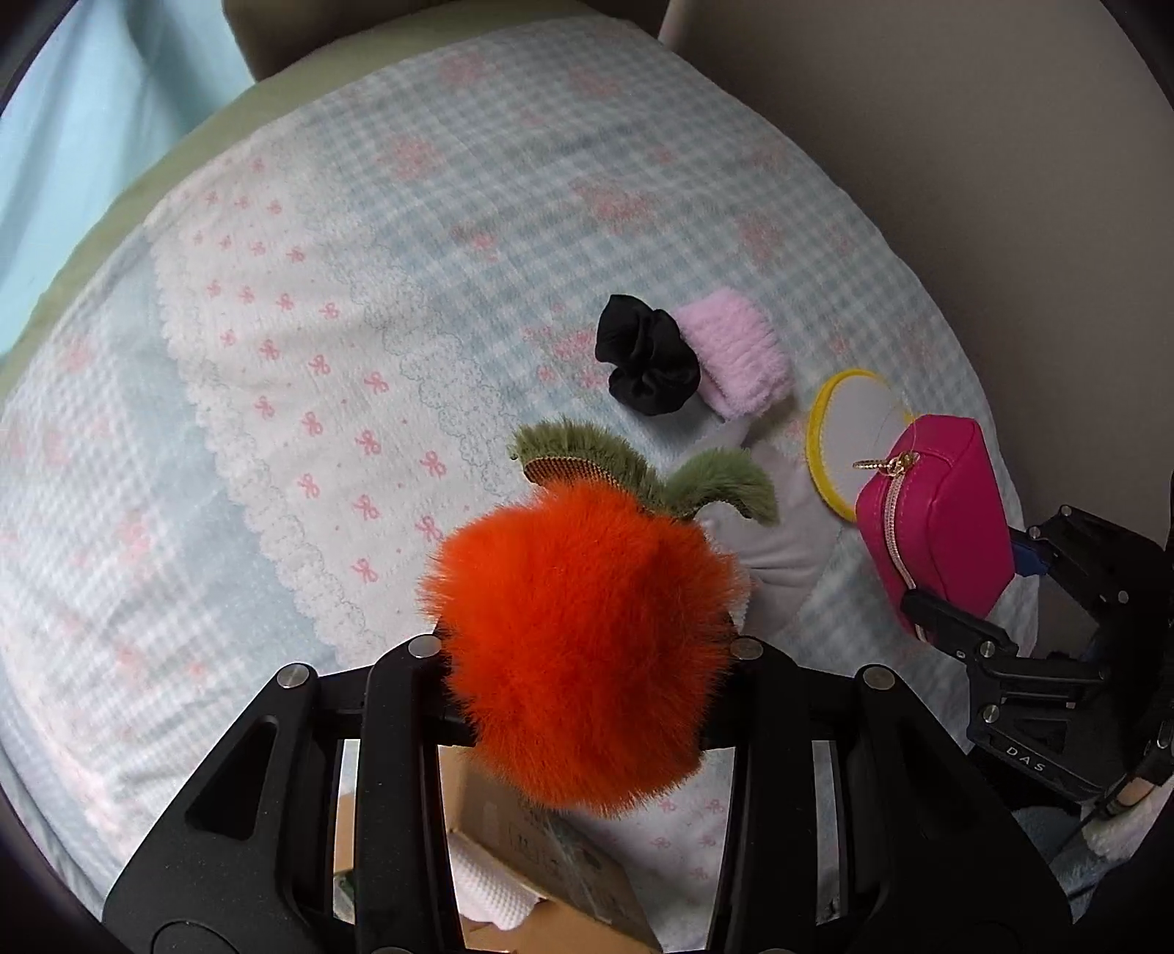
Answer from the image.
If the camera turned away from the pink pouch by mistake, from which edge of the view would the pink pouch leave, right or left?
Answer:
right
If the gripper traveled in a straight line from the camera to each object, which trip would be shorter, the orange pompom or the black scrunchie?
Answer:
the orange pompom
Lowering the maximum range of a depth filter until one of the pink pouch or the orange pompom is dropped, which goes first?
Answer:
the pink pouch
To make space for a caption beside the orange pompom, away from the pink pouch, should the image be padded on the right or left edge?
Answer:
left
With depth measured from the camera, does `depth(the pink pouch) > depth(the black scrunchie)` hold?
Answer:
no
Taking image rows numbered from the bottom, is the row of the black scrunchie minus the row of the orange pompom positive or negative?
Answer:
positive
